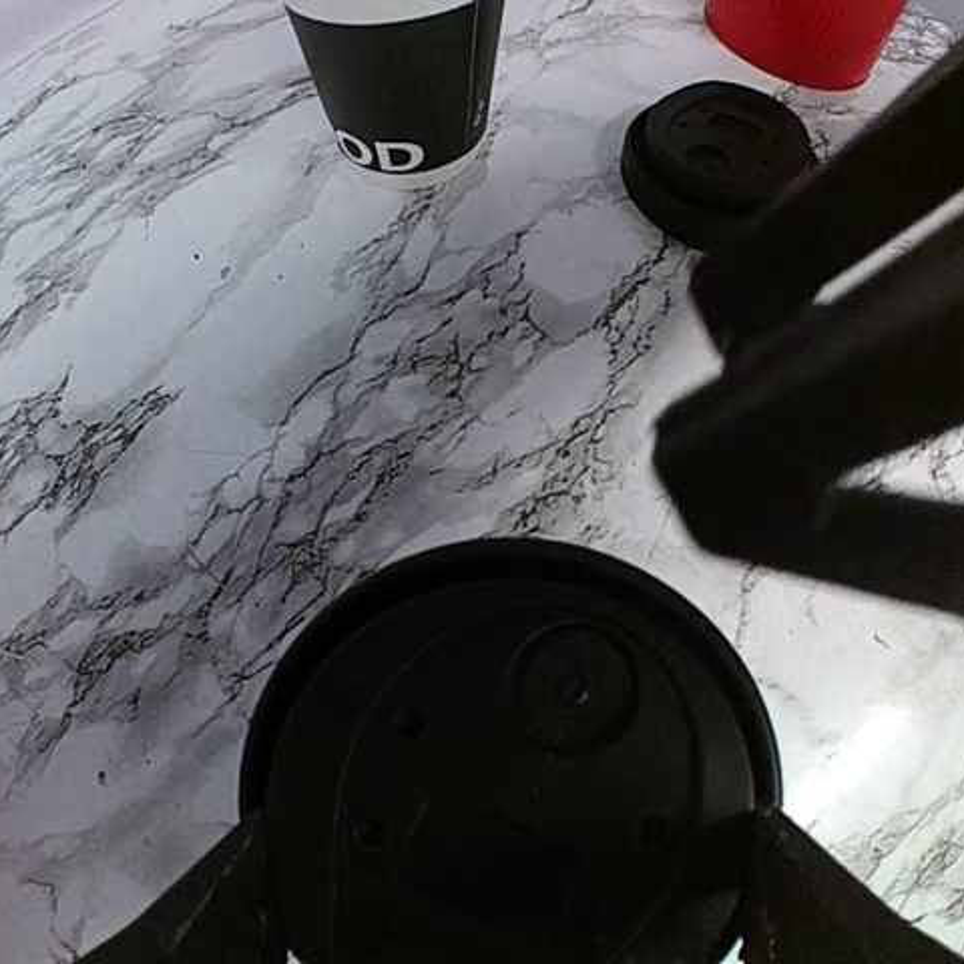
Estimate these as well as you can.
How much space is there between your fingertips and the black lid at 509,754?
1.9 cm

What would it take, sideways and vertically, for the arm to point at the cup at 402,69?
Left by 3.6 cm, up by 13.6 cm

Along the gripper's pointing direction, how far is the fingertip plane from the cup at 402,69?
17.6 cm

